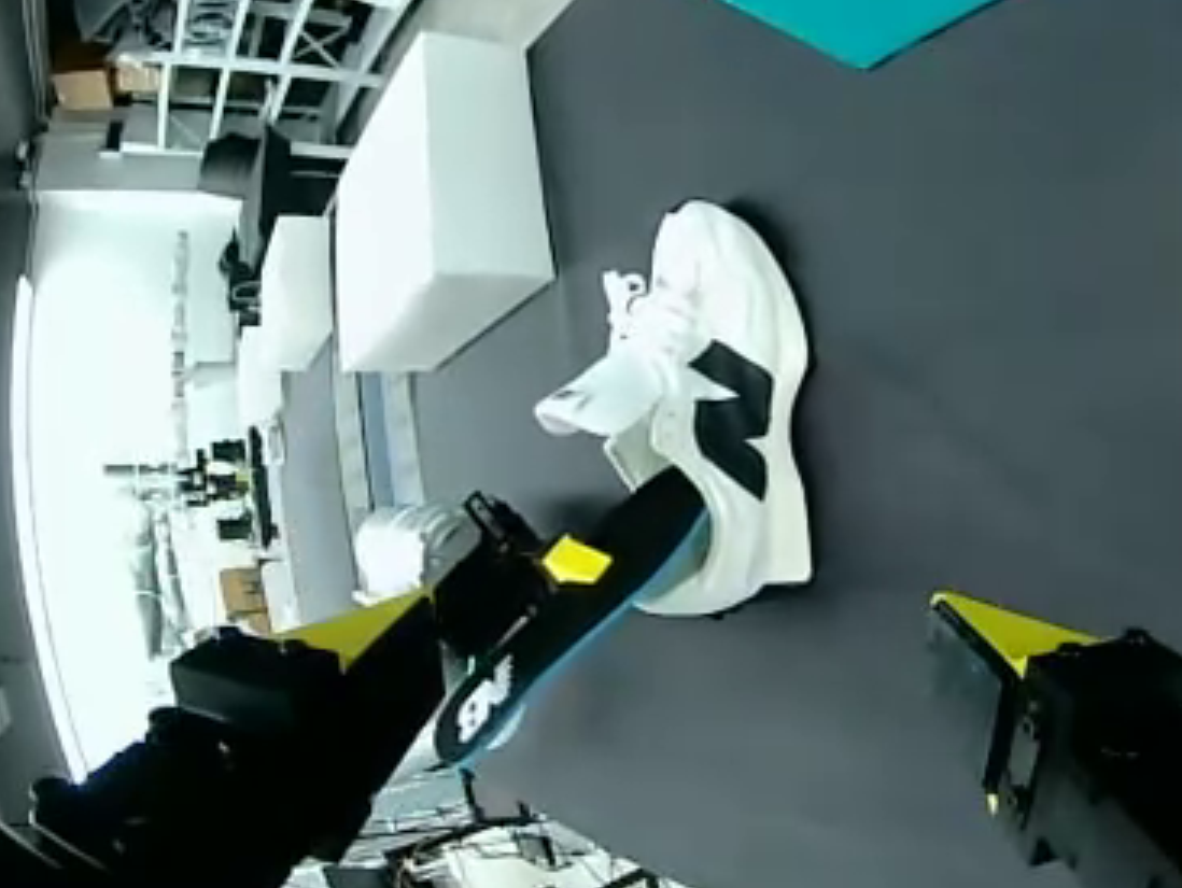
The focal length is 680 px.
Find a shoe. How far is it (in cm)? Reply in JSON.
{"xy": [689, 389], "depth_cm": 43.1}
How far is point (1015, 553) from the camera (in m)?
0.349
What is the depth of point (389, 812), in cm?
181.3
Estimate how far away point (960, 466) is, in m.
0.378
